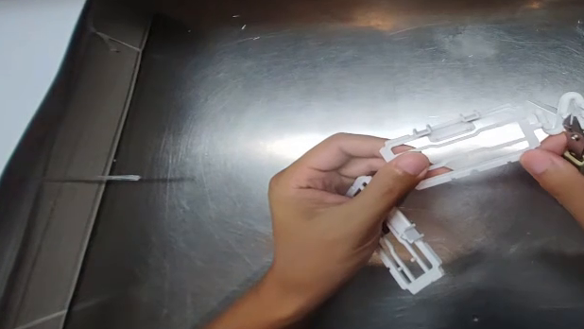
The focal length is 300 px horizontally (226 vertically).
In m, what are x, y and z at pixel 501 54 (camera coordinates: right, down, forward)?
(0.199, -0.143, 0.240)

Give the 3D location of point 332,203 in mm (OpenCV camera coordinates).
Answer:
(23, 30, 196)

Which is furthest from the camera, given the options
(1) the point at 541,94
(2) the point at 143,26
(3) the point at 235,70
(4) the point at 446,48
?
(2) the point at 143,26

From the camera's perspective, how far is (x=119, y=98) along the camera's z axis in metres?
0.435

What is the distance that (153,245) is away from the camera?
0.419 m

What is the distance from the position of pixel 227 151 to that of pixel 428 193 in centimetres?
21.9

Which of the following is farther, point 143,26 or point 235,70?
point 143,26

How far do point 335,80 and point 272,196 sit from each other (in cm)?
19.0

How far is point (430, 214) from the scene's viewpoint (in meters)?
0.283

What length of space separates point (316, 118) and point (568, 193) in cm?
25.7

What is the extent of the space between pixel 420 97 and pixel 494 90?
3.08 inches

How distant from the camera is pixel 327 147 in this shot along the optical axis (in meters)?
0.190

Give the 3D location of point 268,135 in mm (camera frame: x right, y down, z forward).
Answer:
(-24, -40, 362)

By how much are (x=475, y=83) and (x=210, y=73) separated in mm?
304

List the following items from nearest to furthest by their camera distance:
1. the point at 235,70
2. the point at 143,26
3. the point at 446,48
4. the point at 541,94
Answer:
1. the point at 541,94
2. the point at 446,48
3. the point at 235,70
4. the point at 143,26

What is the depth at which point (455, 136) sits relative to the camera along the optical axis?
0.154 m

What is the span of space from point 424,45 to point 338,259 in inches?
10.60

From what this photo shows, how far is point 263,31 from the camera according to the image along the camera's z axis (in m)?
0.374

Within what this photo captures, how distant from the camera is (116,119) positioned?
440 mm

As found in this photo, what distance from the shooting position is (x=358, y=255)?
18.7 cm

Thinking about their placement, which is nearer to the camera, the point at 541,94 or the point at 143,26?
the point at 541,94

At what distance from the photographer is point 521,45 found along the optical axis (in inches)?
9.04

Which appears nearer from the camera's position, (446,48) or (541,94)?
(541,94)
